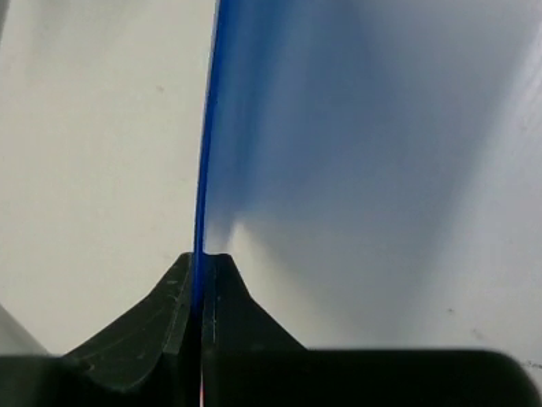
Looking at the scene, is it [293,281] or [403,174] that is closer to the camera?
[403,174]

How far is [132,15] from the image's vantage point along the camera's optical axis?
0.453 metres

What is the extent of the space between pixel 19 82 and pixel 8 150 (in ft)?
0.238

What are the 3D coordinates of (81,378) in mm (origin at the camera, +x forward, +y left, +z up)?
(39, 14, -13)

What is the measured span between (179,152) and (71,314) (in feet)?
0.686

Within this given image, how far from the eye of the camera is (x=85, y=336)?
504mm

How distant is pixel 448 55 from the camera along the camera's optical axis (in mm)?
331

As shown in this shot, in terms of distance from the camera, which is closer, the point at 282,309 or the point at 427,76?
the point at 427,76

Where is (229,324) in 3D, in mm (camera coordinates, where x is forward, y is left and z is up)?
(92, 7, -21)

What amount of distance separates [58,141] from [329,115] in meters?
0.285

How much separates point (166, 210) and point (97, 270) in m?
0.104

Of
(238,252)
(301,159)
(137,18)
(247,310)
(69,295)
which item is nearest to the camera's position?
(247,310)

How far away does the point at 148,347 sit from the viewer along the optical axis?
0.081 metres

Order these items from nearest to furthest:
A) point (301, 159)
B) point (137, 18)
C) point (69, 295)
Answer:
point (301, 159), point (137, 18), point (69, 295)

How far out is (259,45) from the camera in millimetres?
387

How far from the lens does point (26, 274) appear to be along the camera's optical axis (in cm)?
54.4

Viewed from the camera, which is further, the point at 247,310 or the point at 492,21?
the point at 492,21

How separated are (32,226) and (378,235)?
36.4 centimetres

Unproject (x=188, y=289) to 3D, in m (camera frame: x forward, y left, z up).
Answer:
(0.112, 0.018, -0.018)

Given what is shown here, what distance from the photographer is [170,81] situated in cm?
43.7

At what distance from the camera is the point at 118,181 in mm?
473

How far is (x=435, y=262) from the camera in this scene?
341 millimetres

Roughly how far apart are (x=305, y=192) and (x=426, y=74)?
0.110 m
